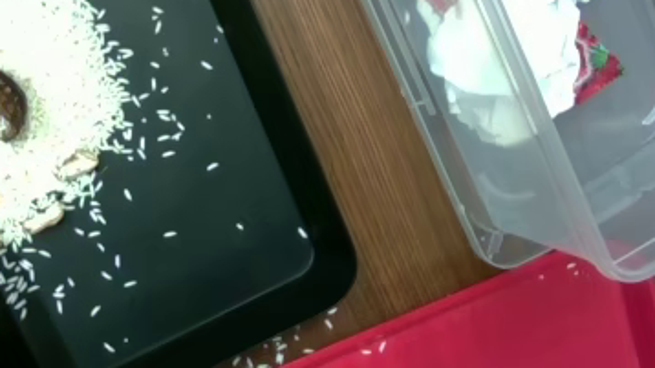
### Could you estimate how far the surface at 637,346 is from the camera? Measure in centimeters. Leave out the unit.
42.7

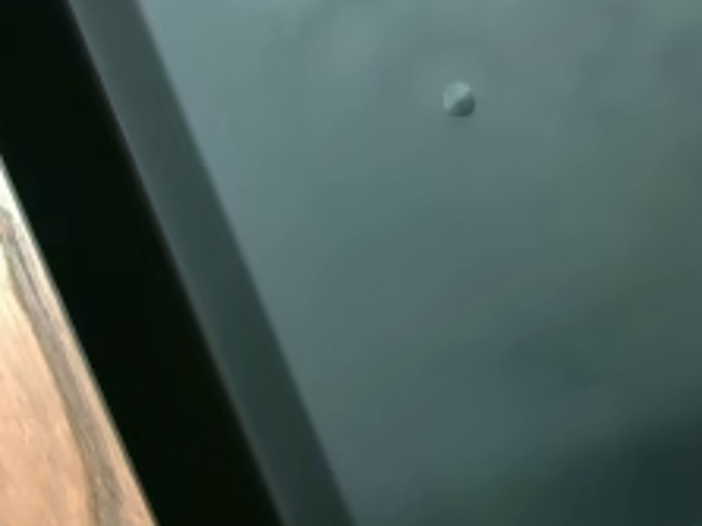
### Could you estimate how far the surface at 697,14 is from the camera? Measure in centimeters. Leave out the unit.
23.5

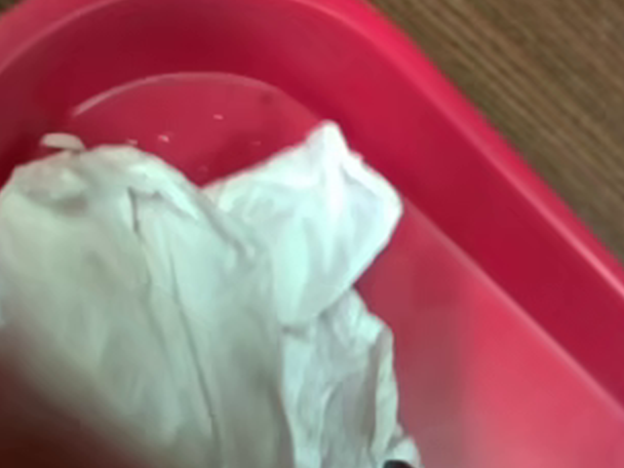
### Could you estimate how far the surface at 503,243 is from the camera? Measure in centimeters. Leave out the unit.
13.1

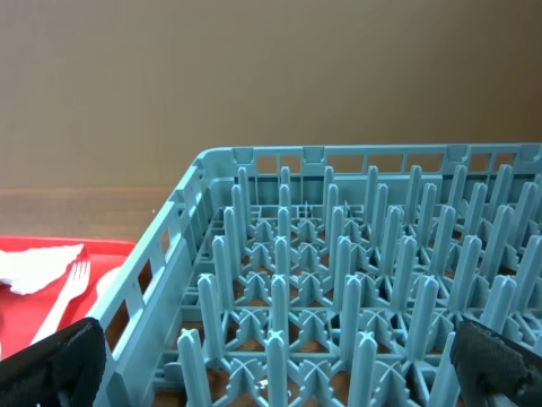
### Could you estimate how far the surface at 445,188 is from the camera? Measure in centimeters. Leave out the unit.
48.2

